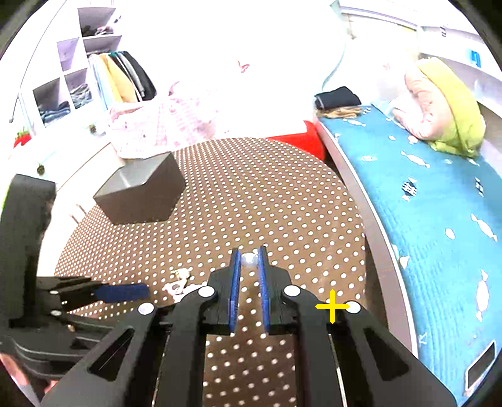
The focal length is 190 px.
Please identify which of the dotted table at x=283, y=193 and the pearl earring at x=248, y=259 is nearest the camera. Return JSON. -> {"result": "pearl earring"}
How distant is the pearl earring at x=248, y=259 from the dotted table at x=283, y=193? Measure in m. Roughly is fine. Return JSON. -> {"result_m": 0.14}
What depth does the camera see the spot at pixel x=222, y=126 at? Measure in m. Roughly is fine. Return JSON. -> {"result_m": 1.31}
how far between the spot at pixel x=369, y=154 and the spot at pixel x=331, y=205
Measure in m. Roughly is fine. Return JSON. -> {"result_m": 0.78}
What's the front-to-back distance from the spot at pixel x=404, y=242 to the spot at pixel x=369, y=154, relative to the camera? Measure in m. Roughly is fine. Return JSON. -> {"result_m": 0.35}
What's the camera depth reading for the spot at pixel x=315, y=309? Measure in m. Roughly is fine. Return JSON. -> {"result_m": 0.06}
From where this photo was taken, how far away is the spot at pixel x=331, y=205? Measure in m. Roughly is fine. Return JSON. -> {"result_m": 0.22}
